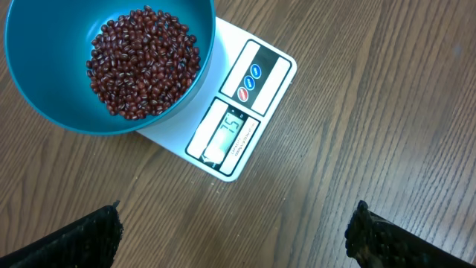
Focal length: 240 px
Which direction, right or left, gets the scale @ column 210, row 133 over to the bowl @ column 53, row 26?
Answer: left
The bowl @ column 53, row 26 won't move. To reach it, does the display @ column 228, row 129 go up or down in the image?
Answer: up
Given the scale @ column 210, row 133, is the bowl @ column 53, row 26 down or up from it in the picture?
Answer: up
Which horizontal direction in the frame leads the bowl @ column 53, row 26 to the display?
Answer: right
Is a finger opening of 4.1 centimeters too small for the display?
Answer: no
